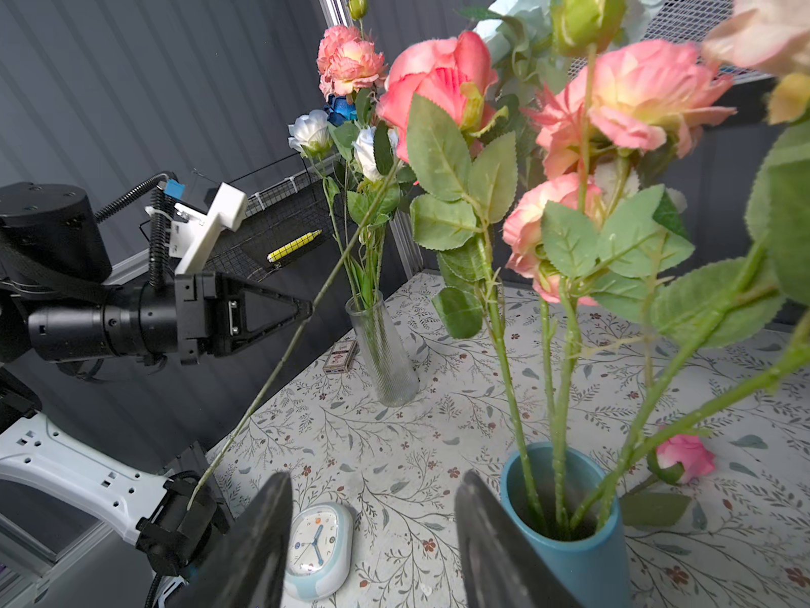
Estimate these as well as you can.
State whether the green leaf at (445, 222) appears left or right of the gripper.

Right

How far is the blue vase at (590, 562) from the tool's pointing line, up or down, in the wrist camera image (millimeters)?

Down: 137 mm

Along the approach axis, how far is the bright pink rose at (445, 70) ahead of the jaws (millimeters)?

~177 mm

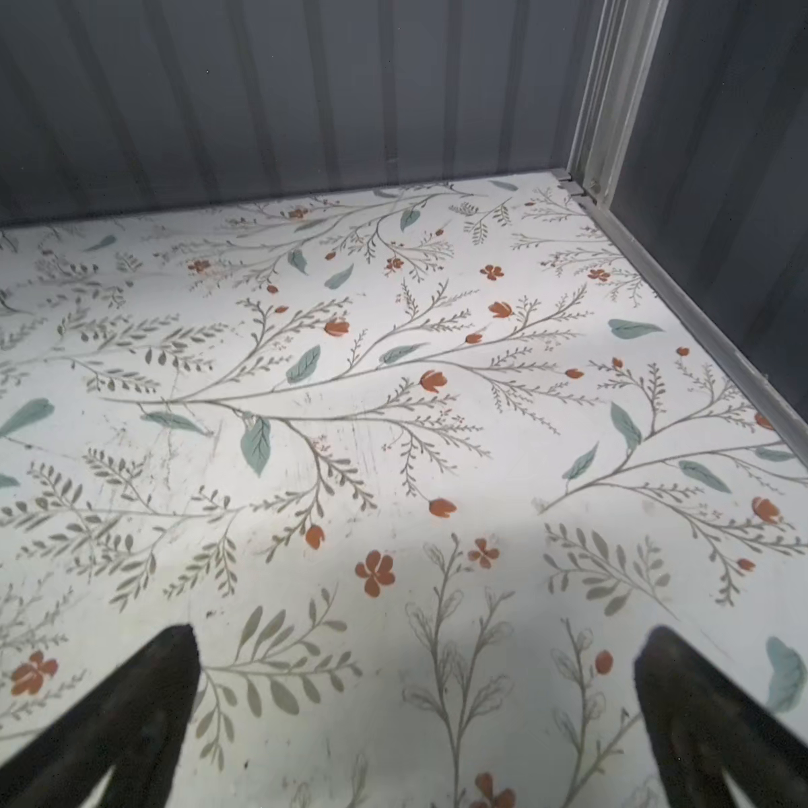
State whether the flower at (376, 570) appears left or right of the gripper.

Left

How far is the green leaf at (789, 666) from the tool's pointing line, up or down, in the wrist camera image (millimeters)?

Down: 68 mm

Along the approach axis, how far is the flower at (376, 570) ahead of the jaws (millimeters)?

~75 mm

